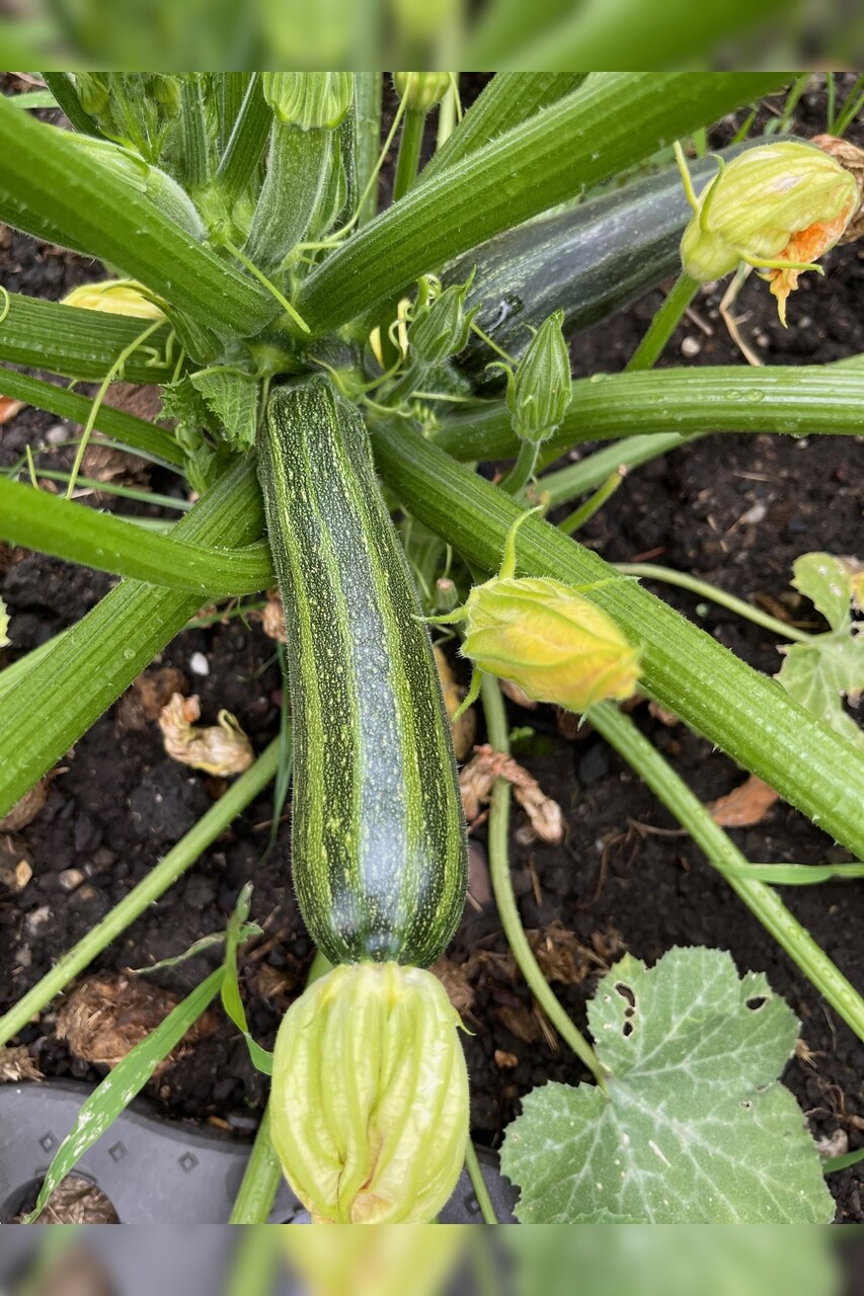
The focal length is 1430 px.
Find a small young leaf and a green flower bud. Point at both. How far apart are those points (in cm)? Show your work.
Small young leaf: at (675, 1107), depth: about 51.8 cm
Green flower bud: at (371, 1096), depth: about 38.9 cm
Difference in the image plane: about 11.4 cm
Depth difference = 51.8 - 38.9 = 12.9 cm
Straight-line distance = sqrt(difference in the image plane^2 + depth difference^2) = sqrt(11.4^2 + 12.9^2) = 17.2 cm
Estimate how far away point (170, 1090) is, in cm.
57.3
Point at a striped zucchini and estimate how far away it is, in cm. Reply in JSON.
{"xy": [359, 699], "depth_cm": 44.2}
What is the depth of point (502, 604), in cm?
38.6
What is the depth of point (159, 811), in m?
0.601
